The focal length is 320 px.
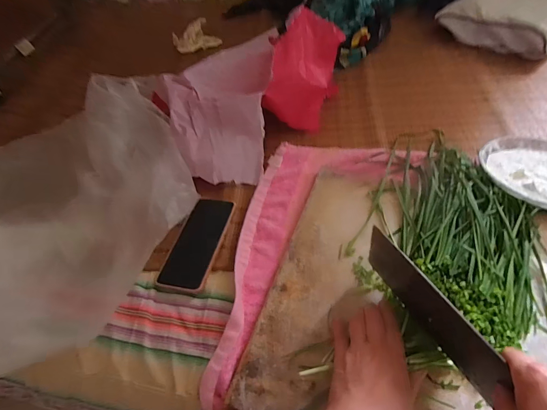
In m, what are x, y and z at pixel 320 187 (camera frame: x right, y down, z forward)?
(0.078, -0.028, 0.526)

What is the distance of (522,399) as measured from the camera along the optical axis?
0.228m

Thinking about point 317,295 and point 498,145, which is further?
point 498,145

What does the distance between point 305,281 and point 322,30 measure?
52.3 cm

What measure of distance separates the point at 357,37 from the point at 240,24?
1.147 ft

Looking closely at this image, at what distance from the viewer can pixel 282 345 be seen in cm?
40.2

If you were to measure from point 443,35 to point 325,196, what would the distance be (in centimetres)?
63.0

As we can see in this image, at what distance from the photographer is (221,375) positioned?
0.388 m

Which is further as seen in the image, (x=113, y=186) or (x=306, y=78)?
(x=306, y=78)

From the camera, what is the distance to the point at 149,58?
2.756ft

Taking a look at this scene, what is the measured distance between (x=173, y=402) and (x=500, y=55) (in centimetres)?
95.5

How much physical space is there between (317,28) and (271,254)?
1.581 feet

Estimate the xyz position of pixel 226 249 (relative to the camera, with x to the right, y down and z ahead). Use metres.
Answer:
(-0.072, 0.069, 0.507)

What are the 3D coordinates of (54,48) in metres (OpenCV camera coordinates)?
(-0.566, -0.408, 0.877)

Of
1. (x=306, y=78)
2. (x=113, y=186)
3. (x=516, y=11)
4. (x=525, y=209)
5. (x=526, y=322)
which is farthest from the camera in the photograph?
(x=516, y=11)

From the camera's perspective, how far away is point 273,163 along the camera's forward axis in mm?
596

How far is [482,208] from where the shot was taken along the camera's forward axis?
42.9 cm

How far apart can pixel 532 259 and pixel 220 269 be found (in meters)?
0.428

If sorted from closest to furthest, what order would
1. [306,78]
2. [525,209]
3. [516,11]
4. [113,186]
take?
[525,209]
[113,186]
[306,78]
[516,11]

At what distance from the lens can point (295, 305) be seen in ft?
1.408

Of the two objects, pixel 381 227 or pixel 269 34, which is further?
pixel 269 34

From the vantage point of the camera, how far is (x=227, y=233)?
51.7cm

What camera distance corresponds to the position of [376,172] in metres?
0.534
